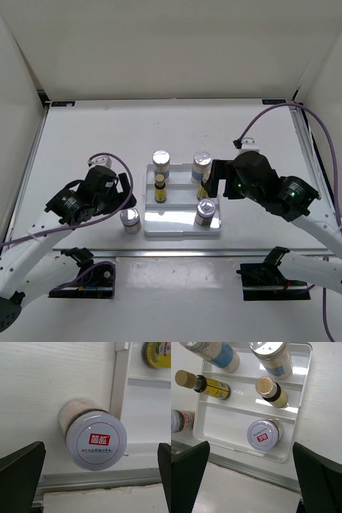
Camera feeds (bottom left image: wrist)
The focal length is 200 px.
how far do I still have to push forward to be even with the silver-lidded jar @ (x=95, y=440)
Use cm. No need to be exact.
~3 centimeters
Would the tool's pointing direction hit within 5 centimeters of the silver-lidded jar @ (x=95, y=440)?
yes
